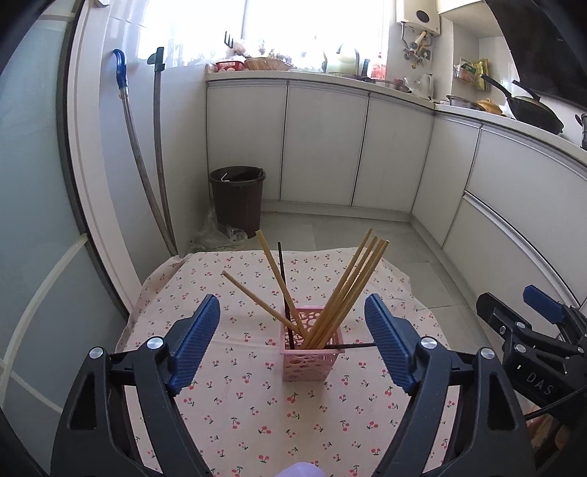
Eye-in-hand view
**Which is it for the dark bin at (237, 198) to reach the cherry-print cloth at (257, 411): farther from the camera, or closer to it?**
closer

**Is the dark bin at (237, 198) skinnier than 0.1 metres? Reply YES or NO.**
NO

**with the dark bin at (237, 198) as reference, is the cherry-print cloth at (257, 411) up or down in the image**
down

